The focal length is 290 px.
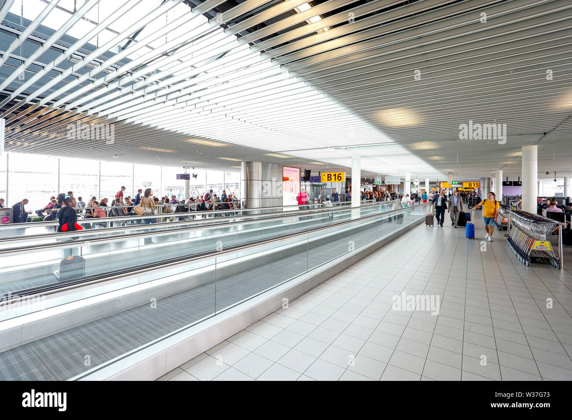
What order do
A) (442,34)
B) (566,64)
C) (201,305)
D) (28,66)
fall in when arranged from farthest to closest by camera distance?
1. (28,66)
2. (566,64)
3. (442,34)
4. (201,305)

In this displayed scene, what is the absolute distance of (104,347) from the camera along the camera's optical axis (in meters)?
3.09

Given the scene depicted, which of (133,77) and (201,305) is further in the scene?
(133,77)

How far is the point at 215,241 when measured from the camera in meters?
7.77

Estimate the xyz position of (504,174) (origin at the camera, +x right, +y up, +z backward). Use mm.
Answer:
(24927, 4092, -32844)

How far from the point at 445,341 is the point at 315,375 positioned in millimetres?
1649

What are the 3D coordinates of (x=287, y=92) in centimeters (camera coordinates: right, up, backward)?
(4, 273, -669)

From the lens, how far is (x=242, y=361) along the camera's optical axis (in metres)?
2.85

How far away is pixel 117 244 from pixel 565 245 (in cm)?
1253

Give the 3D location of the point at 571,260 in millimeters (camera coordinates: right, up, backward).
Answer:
(7155, -1261, -7207)

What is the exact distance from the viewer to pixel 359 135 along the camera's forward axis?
1088 cm

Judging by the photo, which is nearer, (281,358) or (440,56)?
(281,358)

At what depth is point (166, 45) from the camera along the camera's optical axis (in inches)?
179

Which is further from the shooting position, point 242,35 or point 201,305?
point 242,35

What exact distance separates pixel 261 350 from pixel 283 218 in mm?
6951

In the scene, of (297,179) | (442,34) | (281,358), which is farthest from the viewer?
(297,179)

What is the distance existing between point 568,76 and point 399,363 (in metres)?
6.30

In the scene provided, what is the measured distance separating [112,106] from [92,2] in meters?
5.24

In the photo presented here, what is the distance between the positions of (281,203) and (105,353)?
18.9 metres

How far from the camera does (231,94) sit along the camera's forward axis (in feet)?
22.6

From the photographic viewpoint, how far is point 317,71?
5527mm

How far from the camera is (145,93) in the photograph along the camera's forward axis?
6773mm

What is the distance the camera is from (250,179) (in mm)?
19562
